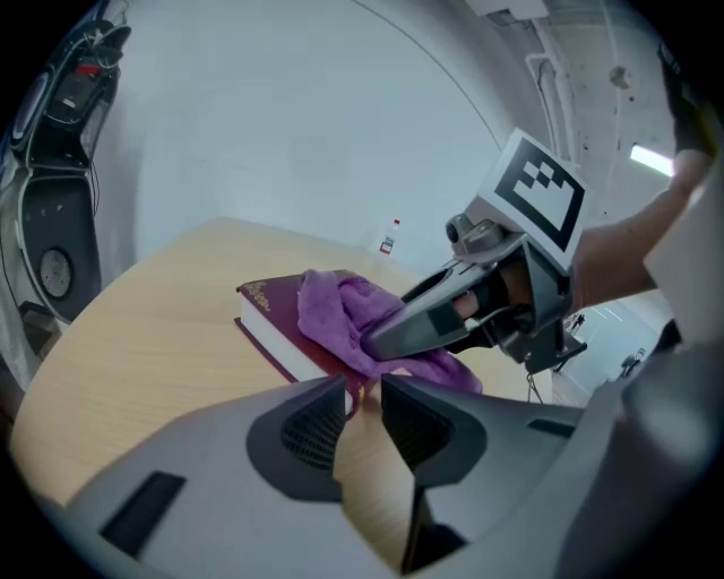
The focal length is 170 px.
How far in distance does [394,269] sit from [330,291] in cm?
72.7

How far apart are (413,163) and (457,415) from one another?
1.169 metres

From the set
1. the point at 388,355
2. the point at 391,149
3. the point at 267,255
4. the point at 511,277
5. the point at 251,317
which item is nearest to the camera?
the point at 511,277

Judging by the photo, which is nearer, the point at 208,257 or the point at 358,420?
the point at 358,420

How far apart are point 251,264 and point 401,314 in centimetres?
33.2

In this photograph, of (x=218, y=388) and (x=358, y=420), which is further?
(x=358, y=420)

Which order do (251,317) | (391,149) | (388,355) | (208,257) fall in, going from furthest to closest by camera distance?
(391,149) → (208,257) → (251,317) → (388,355)

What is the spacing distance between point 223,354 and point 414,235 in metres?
1.211

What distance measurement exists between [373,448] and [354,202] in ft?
3.098

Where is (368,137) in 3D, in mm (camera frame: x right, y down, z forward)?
(43, -768, 688)

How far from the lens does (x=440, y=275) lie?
0.149 m

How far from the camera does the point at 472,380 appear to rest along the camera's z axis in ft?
0.386

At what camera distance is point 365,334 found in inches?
4.83

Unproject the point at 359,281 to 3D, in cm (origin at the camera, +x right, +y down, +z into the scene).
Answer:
(0.0, -0.7, 13.8)

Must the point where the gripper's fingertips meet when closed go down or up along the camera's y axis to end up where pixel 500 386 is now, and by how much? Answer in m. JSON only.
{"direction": "down", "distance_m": 0.126}

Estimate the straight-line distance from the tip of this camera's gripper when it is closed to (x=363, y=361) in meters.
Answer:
0.009

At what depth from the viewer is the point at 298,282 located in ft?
0.668

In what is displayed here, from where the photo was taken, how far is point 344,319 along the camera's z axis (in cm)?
12.1

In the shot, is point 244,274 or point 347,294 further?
point 244,274

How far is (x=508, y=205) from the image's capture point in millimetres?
66

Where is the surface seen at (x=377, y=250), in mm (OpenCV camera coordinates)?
(110, -247, 1049)

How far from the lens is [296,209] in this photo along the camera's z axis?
742mm

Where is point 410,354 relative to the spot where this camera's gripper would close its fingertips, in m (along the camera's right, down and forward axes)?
(0.027, -0.008, 0.002)

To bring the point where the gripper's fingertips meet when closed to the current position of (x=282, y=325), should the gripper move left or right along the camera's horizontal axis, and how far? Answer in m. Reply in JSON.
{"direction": "left", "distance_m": 0.072}

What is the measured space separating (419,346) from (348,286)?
0.220 ft

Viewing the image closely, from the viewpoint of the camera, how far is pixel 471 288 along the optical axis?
9.1 cm

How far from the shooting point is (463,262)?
0.114 metres
